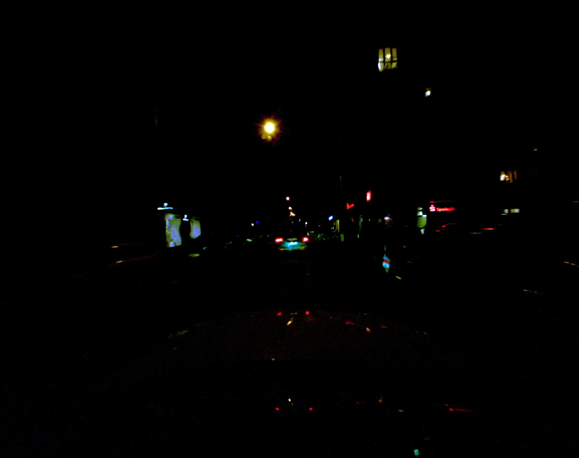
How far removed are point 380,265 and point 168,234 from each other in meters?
17.0

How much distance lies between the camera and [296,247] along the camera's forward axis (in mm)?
11735

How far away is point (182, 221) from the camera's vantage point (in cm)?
1763

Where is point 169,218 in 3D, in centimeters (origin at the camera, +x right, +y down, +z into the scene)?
(-989, -76, 1730)

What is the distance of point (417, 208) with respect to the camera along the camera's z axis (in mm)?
25060

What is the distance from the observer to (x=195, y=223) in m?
21.0

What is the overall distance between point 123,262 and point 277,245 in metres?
7.08

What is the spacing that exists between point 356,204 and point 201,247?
17825mm

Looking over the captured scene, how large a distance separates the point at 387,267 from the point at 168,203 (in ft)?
46.7

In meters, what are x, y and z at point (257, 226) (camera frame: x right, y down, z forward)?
(-8.56, -0.39, 51.89)

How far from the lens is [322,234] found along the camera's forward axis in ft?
86.4

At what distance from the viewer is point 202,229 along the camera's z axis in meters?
21.3

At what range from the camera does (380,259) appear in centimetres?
528

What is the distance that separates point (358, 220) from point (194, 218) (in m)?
20.9

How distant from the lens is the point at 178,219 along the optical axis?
17391 mm

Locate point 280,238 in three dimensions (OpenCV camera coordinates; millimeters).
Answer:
(-717, 567, 11809)

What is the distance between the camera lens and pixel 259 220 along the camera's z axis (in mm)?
55446
